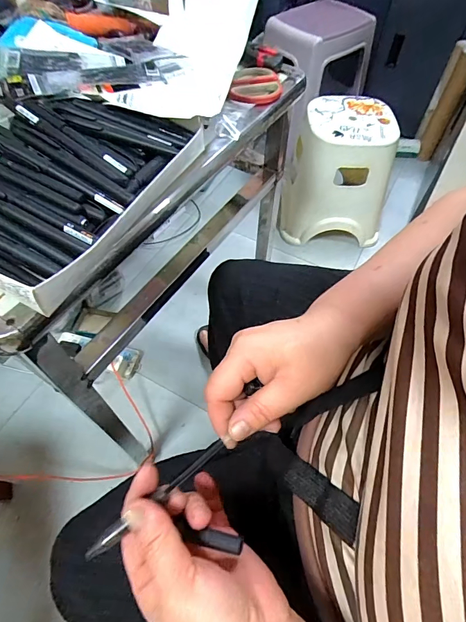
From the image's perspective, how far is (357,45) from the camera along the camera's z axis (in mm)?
1297

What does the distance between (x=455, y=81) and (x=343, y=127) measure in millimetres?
697

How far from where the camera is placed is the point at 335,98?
45.39 inches

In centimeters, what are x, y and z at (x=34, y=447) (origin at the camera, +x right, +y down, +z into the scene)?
(-46.6, 32.1, 87.7)

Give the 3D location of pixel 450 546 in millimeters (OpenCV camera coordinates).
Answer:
(84, 90, 143)

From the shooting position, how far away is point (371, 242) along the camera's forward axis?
4.265ft

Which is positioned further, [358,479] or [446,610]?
[358,479]

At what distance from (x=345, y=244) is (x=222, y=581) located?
3.948 feet

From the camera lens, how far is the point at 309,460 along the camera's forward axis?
310 mm

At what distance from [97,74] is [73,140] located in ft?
0.422

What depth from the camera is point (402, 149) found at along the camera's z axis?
1.559 metres

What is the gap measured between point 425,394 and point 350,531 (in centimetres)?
13.0

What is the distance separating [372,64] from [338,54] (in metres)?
0.248

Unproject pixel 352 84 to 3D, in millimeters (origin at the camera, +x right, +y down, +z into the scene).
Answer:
(476, -904, 1491)

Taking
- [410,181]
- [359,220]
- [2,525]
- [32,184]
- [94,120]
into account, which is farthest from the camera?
[410,181]

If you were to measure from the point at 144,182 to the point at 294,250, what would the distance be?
932 millimetres

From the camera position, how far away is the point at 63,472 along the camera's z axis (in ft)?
2.837

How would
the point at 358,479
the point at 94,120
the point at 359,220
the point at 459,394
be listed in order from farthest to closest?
1. the point at 359,220
2. the point at 94,120
3. the point at 358,479
4. the point at 459,394

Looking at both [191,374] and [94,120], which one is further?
[191,374]

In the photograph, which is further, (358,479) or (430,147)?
(430,147)

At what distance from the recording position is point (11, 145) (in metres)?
0.351

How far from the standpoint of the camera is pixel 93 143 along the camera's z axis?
391mm

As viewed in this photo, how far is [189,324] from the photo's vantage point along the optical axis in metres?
1.109
